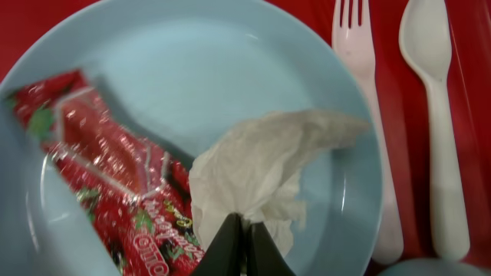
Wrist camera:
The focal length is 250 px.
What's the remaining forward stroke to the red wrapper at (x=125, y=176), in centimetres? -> 2.2 cm more.
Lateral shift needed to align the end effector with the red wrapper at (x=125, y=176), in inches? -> Best guess: 2.1 in left.
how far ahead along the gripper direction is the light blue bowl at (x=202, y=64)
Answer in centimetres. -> Around 6.9 cm forward.
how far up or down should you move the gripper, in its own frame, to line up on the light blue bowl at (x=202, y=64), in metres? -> Move the gripper 0.049 m up.
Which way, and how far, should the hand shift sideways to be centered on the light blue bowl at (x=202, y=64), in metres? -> Close to 0.023 m left.
